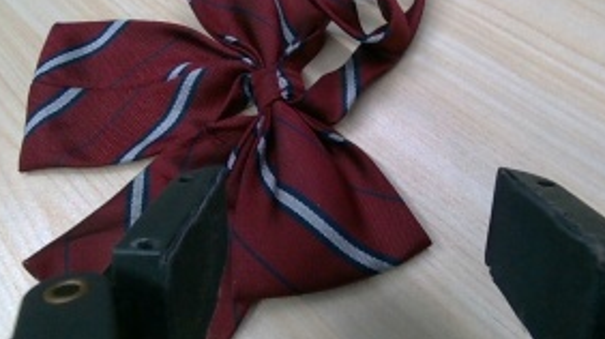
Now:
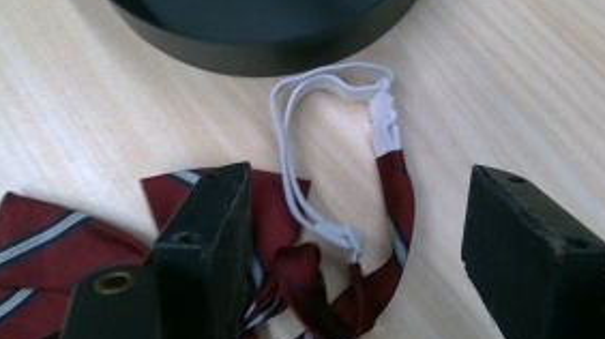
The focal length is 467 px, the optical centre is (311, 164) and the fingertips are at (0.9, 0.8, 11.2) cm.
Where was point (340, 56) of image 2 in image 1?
out of view
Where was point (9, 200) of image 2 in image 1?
[56, 28]
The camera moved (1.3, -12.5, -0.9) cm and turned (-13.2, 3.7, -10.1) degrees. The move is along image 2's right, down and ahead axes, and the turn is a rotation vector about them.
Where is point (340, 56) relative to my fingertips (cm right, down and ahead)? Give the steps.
Match in image 1: out of view, so can't triangulate
Depth by eye ≈ 18.1 cm
Right of the camera = (x − centre x) × depth / focal length = (340 − 311) × 18.1 / 467 = 1.1 cm
Down from the camera = (y − centre y) × depth / focal length = (56 − 164) × 18.1 / 467 = -4.2 cm
Offset = (right, down, depth) − fingertips = (1.1, -4.2, 18.1) − (0.9, 0.8, 11.2) = (0.2, -5.0, 6.9) cm
Is that point where the fingertips would close? no
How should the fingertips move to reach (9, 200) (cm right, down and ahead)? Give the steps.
Match in image 1: (56, 28)
Lens distortion: small
With the camera's turn undone = (56, 28) rotated by (13.2, -3.7, 10.1) degrees = (25, -163)
Parallax in y = -163 − 200 = -363 px
Pixels from centre = -163 − 164 = -327 px
Depth = (focal length × move down − pixels from centre × move ahead) / parallax = (467 × (-12.5) − (-327) × (-0.9)) / (-363) = (-5837.5 − 294.3) / (-363) = -6131.8 / (-363) = 16.9 cm
Right of the camera = (x − centre x) × depth / focal length = (9 − 311) × 16.9 / 467 = -10.9 cm
Down from the camera = (y − centre y) × depth / focal length = (200 − 164) × 16.9 / 467 = 1.3 cm
Offset = (right, down, depth) − fingertips = (-10.9, 1.3, 16.9) − (0.9, 0.8, 11.2) = (-11.8, 0.5, 5.7) cm
Is that point where the fingertips would close? no
